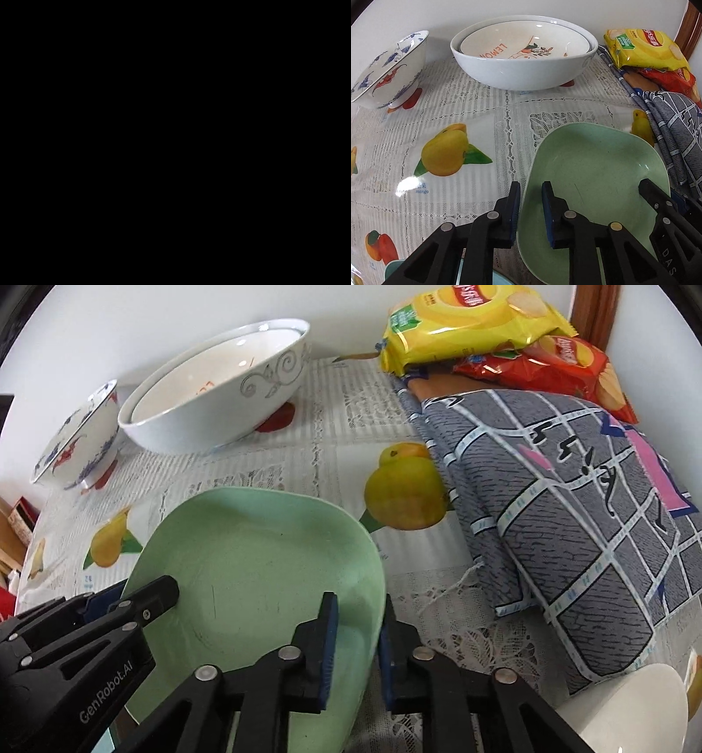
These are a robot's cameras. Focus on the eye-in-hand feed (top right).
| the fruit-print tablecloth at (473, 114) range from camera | 17.0 cm |
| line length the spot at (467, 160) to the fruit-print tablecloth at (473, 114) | 5.9 cm |
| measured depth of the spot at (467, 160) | 13.9 cm |
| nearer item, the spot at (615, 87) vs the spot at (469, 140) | The spot at (469, 140) |
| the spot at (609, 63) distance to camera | 23.8 cm |
